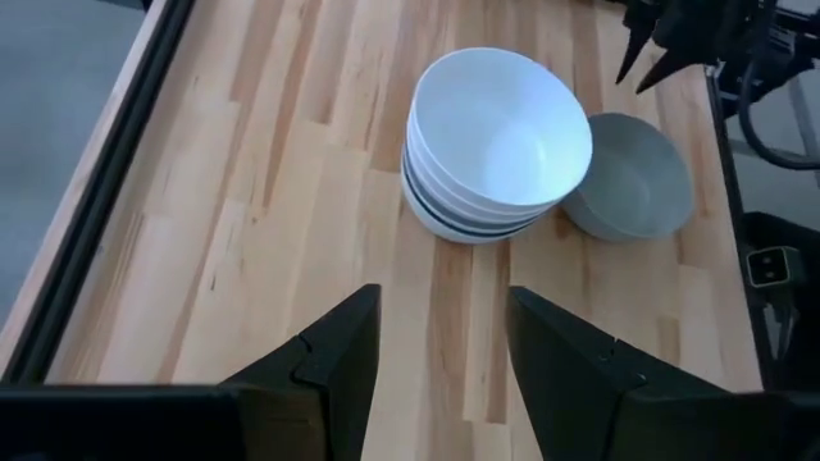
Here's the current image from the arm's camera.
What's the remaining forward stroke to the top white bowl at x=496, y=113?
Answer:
0.303 meters
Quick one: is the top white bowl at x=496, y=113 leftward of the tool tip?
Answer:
no
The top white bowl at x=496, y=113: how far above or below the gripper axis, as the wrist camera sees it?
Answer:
up by 0.030 meters
